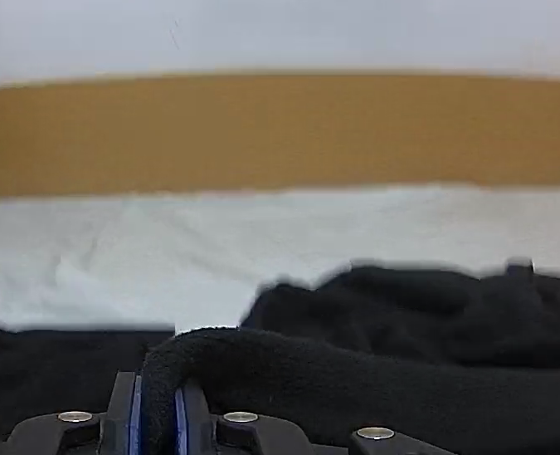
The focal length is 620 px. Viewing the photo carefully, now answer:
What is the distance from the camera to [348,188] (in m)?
1.098

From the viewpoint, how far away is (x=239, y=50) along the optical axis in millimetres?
1067

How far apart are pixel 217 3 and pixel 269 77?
16.1 cm

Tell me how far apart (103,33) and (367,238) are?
0.596 m

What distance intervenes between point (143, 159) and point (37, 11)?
0.342 m

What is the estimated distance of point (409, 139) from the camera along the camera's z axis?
43.61 inches

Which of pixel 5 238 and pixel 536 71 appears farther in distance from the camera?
pixel 536 71

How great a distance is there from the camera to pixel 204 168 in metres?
1.100

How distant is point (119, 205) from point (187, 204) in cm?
11.7

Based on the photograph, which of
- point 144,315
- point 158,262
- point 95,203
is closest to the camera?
point 144,315

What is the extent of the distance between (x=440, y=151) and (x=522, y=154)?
0.173m

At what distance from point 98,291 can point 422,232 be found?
47.4 centimetres

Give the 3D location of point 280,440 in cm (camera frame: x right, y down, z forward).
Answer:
(0.1, 3.4, 9.6)

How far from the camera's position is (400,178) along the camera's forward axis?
1124mm

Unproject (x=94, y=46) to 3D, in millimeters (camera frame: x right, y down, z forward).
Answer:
(-326, -328, 1046)

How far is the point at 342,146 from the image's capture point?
110.4 centimetres

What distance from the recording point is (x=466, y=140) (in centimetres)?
111.4

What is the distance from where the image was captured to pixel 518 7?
1.078 metres

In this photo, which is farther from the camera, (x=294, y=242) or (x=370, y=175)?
(x=370, y=175)

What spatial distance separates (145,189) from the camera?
3.617ft

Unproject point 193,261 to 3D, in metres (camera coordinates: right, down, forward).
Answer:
(-0.105, 0.042, 0.753)

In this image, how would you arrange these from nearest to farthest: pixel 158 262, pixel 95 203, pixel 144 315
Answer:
pixel 144 315 < pixel 158 262 < pixel 95 203

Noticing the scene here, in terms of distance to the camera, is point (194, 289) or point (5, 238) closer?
point (194, 289)
